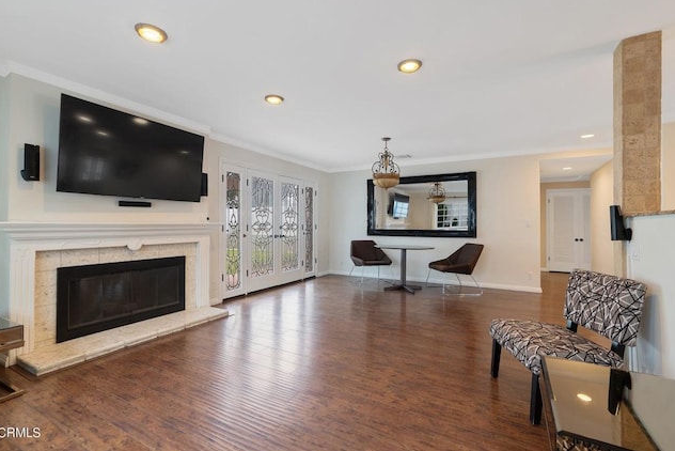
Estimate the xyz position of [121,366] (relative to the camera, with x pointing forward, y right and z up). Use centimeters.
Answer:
(261, -181, -117)

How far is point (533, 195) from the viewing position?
18.0 ft

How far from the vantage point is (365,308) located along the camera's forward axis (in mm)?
4428

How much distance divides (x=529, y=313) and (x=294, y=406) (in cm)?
360

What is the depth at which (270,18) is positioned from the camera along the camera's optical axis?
6.61 feet

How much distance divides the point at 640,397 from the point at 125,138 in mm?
4215

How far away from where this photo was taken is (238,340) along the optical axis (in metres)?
3.21

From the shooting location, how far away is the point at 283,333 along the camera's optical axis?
3385mm

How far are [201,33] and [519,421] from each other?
10.7ft

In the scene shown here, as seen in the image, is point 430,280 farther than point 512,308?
Yes

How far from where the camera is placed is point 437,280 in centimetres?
632

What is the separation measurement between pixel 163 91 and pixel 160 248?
180 cm

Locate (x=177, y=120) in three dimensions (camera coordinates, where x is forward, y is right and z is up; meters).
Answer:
(3.94, -2.02, 1.33)

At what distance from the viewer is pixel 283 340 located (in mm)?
3199

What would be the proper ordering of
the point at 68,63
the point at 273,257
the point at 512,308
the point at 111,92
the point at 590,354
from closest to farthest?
the point at 590,354, the point at 68,63, the point at 111,92, the point at 512,308, the point at 273,257

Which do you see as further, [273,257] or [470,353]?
[273,257]

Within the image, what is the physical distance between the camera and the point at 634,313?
177cm

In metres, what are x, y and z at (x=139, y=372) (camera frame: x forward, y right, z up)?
(2.50, -1.59, -1.18)

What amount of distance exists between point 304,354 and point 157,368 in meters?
1.22

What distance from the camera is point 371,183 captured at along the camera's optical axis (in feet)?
23.0

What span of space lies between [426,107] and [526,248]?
3543 millimetres

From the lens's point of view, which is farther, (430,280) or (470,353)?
(430,280)

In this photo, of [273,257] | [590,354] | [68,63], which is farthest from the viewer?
[273,257]
